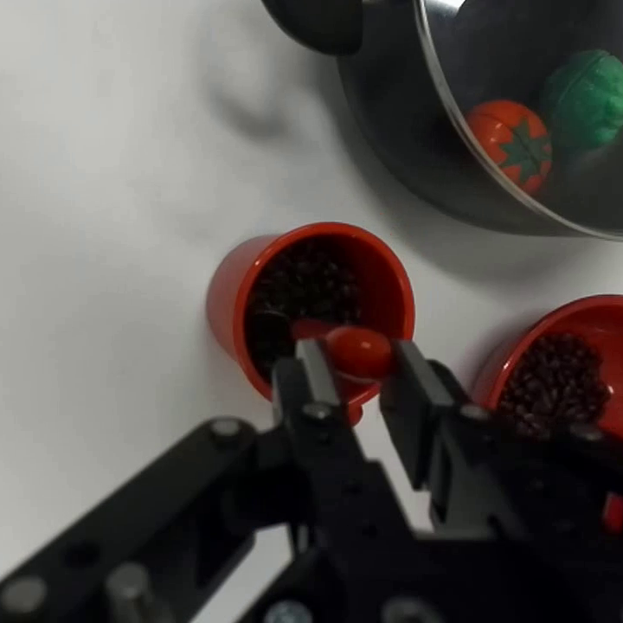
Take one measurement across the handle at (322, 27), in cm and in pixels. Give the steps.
True size ~ 3.4 cm
Edge pixels: (280, 27), (361, 27)
Apparent size = 361 - 280 = 81 px
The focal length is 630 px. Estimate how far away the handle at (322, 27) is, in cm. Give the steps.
Depth = focal length * true size / apparent size = 630 * 3.4 / 81 = 26.4 cm
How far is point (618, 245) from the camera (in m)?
0.443
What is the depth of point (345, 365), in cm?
16.5
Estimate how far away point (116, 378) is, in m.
0.359
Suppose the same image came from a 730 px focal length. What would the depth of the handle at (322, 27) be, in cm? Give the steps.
Depth = focal length * true size / apparent size = 730 * 3.4 / 81 = 30.6 cm
